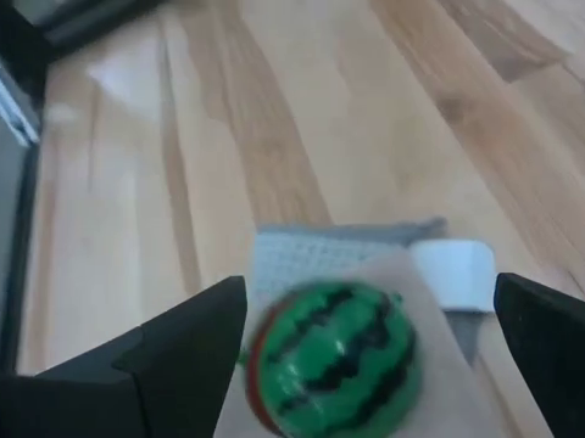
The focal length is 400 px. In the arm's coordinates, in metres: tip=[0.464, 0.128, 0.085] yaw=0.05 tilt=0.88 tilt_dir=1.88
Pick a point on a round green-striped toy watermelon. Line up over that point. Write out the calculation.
Round green-striped toy watermelon: pixel (330, 357)
Going straight down, the gripper lands at: (390, 315)
Offset right in the picture ≈ -0.017 m
Offset up in the picture ≈ -0.015 m
Picture right, in the arm's axes = (cos(yaw), sin(yaw)) = (cos(0.05), sin(0.05)) = (0.999, 0.050)
Picture up, in the arm's axes = (-sin(yaw), cos(yaw)) = (-0.050, 0.999)
Move = offset right × picture right + offset up × picture up = -0.017 × (0.999, 0.050) + (-0.015) × (-0.050, 0.999) = (-0.016, -0.016) m
Target = tip + move = (0.464, 0.128) + (-0.016, -0.016) = (0.448, 0.112) m
Distance to move = √((-0.016)² + (-0.016)²) = 0.023 m
Lined up already (within 0.02 m)? 0.023 ≥ 0.02, so no
